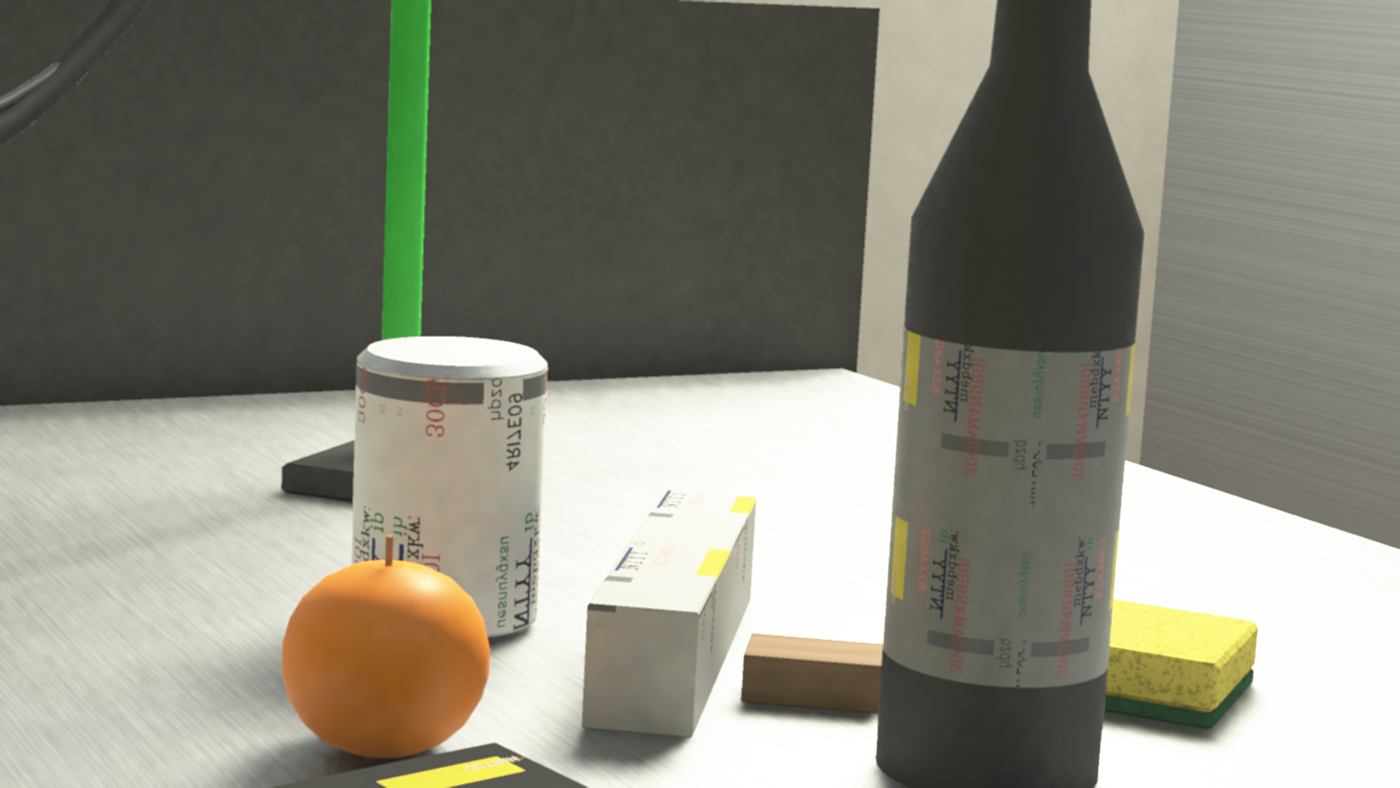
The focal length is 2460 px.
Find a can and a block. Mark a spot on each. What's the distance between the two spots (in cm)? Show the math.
Can: pixel (454, 467), depth ≈ 93.2 cm
Block: pixel (812, 672), depth ≈ 89.2 cm
Gap across the image ≈ 15.2 cm
Depth gap = 93.2 − 89.2 = 4.0 cm
Distance = √(gap across the image² + depth gap²) = √(15.2² + 4.0²) = 15.7 cm
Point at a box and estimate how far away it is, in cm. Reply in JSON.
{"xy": [669, 615], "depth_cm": 84.7}
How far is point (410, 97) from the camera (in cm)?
118.9
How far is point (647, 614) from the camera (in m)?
0.848
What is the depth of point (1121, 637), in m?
0.919
